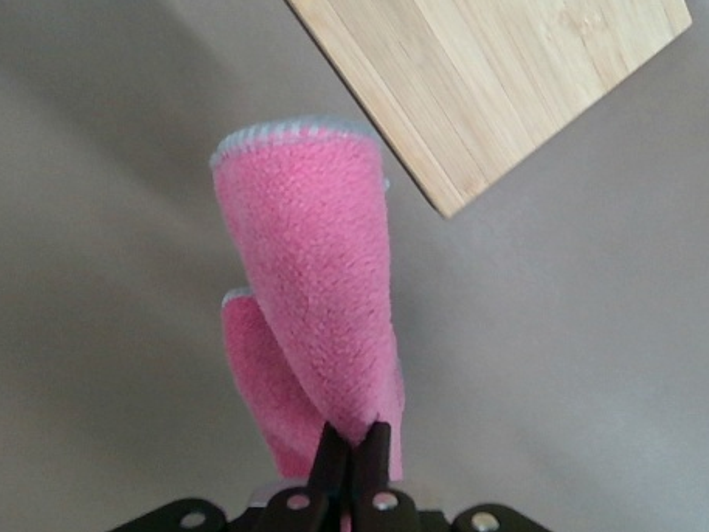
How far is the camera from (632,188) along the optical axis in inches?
19.08

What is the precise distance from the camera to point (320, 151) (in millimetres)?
135

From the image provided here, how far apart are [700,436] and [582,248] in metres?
0.29

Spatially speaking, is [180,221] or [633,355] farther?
[633,355]

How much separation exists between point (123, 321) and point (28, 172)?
0.11 m

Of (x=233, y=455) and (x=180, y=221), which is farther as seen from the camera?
(x=233, y=455)

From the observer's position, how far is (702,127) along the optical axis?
47.9 cm

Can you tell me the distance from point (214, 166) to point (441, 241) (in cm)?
32.7

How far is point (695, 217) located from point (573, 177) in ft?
0.46

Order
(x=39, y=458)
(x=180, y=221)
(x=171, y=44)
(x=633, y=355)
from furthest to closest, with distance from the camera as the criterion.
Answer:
1. (x=633, y=355)
2. (x=39, y=458)
3. (x=180, y=221)
4. (x=171, y=44)

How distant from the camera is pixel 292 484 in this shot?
14.6cm

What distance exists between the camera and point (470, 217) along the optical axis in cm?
45.7

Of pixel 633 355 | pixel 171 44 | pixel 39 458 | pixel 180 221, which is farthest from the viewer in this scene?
pixel 633 355

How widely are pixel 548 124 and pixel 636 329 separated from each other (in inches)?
9.10

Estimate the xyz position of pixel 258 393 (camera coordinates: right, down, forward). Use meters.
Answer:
(-0.030, 0.040, 0.191)

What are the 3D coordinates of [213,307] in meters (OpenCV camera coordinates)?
(-0.099, 0.029, 0.433)

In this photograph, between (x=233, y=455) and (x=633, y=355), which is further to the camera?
(x=633, y=355)

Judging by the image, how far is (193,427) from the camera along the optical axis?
464 millimetres

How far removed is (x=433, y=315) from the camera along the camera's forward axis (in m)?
0.48

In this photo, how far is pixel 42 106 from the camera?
1.183ft

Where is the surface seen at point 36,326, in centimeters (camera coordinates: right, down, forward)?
(-20.8, 4.0, 40.9)

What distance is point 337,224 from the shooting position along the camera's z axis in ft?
0.46
